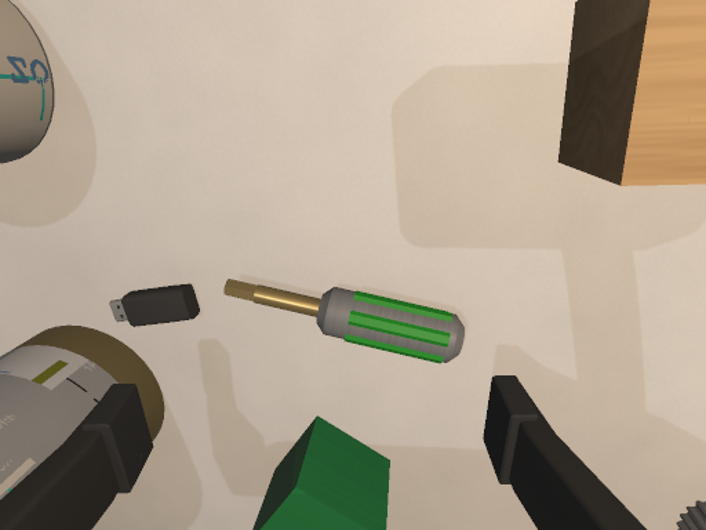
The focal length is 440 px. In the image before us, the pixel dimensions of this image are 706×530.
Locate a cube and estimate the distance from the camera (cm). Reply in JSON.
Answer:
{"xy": [327, 485], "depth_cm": 14.2}

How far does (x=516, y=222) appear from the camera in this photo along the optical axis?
132 mm

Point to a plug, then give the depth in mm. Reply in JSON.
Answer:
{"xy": [156, 305], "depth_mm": 149}

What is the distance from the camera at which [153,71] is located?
130mm

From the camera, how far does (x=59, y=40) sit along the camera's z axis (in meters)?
0.131

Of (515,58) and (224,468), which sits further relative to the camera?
(224,468)

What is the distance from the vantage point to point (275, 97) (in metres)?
0.128

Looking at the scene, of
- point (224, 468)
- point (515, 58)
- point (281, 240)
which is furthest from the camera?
point (224, 468)

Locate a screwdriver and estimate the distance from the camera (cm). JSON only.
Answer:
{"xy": [368, 319], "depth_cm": 13.1}

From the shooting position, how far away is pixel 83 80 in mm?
134

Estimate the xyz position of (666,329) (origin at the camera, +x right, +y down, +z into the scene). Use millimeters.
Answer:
(99, 20, 138)

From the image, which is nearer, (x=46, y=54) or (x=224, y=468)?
(x=46, y=54)

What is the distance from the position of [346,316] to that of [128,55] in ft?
0.330

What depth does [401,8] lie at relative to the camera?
117mm

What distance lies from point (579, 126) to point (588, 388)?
8.9 cm

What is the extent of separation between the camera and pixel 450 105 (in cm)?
12.3

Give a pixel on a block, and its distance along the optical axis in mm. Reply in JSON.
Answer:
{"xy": [637, 93], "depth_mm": 82}

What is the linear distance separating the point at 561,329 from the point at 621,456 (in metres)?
0.056

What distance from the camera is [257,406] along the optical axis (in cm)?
16.8

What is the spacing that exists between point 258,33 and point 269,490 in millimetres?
154

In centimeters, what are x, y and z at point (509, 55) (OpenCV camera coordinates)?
(4.2, -5.6, 11.8)
